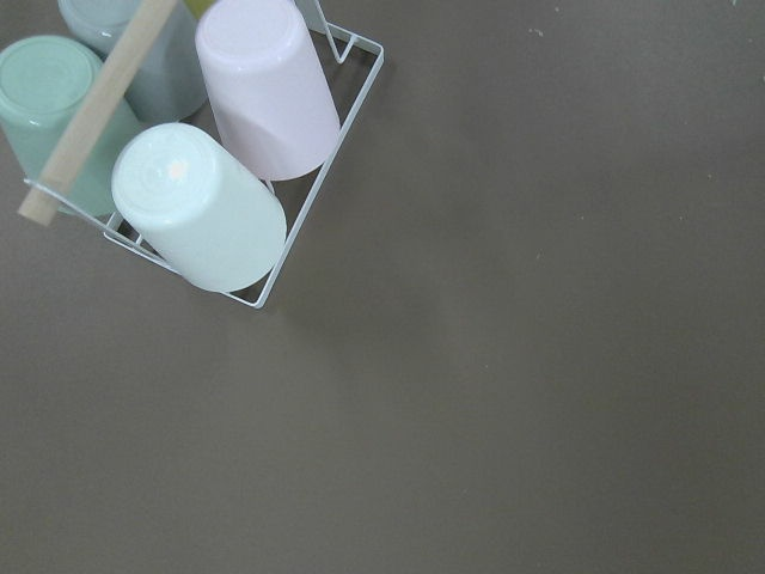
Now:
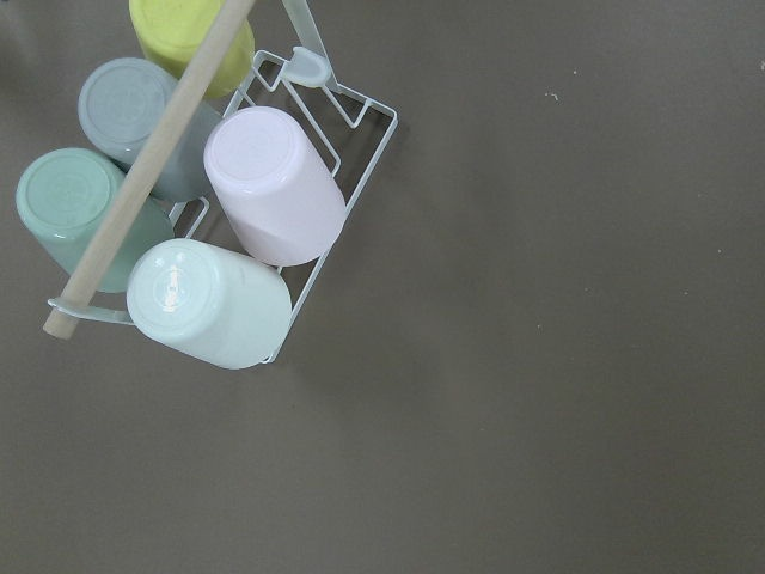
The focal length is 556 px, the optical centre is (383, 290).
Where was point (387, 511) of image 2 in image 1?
[390, 455]
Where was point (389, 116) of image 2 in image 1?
[374, 54]
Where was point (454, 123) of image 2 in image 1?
[441, 60]
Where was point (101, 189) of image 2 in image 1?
[81, 75]
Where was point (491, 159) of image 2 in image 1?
[480, 93]
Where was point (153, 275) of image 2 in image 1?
[141, 157]
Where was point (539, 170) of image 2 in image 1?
[528, 102]
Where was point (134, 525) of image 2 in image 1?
[109, 490]
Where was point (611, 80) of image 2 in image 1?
[593, 17]
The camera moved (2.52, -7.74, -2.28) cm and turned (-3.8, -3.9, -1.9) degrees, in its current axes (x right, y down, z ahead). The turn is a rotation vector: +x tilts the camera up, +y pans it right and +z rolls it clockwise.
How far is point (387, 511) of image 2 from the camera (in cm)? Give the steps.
Match in image 1: (390, 455)
Lens distortion: small
Without the rotation = (390, 455) rotated by (3.8, 3.9, 1.9) degrees = (423, 417)
Shift in y = 417 - 511 = -94 px
Pixels from centre = 417 - 290 = 127 px
Depth = (focal length · move down - pixels from centre · move ahead) / shift = (556 · (-7.74) - 127 · (-2.28)) / (-94) = (-4303.44 - (-289.56)) / (-94) = -4013.88 / (-94) = 42.7 cm
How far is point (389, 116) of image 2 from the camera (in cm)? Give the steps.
Match in image 1: (374, 54)
Lens distortion: small
Without the rotation = (374, 54) rotated by (3.8, 3.9, 1.9) degrees = (421, 9)
Shift in y = 9 - 116 = -107 px
Pixels from centre = 9 - 290 = -281 px
Depth = (focal length · move down - pixels from centre · move ahead) / shift = (556 · (-7.74) - (-281) · (-2.28)) / (-107) = (-4303.44 - 640.68) / (-107) = -4944.12 / (-107) = 46.2 cm
